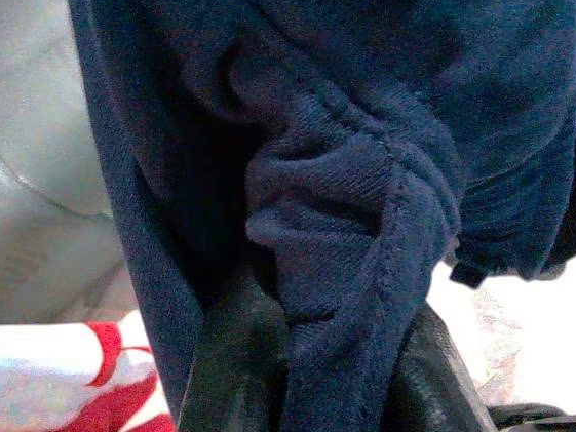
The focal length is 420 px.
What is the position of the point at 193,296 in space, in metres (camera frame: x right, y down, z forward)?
(-0.019, 0.016, 0.081)

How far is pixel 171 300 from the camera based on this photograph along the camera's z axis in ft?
0.266

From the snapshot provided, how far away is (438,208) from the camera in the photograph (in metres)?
0.063

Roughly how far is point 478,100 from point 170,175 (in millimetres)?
57

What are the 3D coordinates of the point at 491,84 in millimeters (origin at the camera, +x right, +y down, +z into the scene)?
(35, -23, 71)

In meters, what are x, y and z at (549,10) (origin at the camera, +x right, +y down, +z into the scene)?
(0.044, -0.035, 0.069)

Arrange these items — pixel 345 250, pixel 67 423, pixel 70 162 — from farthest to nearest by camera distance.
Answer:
1. pixel 70 162
2. pixel 67 423
3. pixel 345 250

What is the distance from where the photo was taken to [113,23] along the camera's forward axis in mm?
63

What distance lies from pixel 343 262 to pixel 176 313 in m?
0.038

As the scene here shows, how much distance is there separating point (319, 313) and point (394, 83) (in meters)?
0.038

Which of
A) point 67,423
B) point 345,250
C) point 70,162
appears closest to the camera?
point 345,250

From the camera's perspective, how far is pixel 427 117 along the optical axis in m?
0.067

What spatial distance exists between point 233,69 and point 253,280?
0.120 ft

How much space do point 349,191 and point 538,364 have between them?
2.288ft

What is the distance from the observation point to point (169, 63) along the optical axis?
0.066 meters

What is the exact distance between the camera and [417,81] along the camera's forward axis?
0.221 feet

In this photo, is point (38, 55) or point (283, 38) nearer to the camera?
point (283, 38)

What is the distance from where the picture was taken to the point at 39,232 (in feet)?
1.936

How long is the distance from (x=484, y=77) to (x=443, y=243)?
0.096ft

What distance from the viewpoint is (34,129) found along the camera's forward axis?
52.4 cm

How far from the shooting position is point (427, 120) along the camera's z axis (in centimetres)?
6.7

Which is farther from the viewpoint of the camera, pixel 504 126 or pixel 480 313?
pixel 480 313
